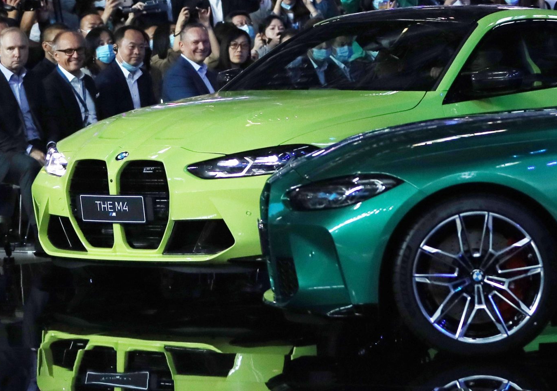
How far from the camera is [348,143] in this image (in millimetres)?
7139

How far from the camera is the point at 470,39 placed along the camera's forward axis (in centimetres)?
895

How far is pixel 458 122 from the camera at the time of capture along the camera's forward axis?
705cm

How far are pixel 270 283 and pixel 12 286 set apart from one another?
2.59 meters

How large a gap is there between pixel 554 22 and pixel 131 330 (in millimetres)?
3301

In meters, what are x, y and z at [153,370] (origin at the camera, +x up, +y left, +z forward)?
(-0.74, 0.53, 6.88)

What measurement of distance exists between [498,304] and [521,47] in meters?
2.91

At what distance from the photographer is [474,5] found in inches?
405

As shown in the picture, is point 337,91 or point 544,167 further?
point 337,91

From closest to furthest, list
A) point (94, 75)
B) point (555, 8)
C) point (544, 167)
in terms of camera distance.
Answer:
point (544, 167) → point (94, 75) → point (555, 8)

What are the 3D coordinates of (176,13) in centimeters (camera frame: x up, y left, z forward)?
(178, 100, 1580)

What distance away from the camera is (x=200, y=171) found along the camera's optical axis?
811cm

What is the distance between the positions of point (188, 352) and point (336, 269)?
0.94 metres

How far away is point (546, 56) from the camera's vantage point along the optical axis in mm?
9309

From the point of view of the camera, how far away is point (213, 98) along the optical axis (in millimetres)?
9268

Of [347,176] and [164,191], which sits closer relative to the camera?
[347,176]

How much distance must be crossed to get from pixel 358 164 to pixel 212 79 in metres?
5.32

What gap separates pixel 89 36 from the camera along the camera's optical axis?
12.6 metres

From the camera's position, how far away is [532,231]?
656 cm

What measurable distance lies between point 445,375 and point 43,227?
10.5ft

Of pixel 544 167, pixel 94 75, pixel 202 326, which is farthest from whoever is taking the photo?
pixel 94 75

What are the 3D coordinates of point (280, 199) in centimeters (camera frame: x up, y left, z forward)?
(-2, -1, 698)

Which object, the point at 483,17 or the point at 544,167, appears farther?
the point at 483,17
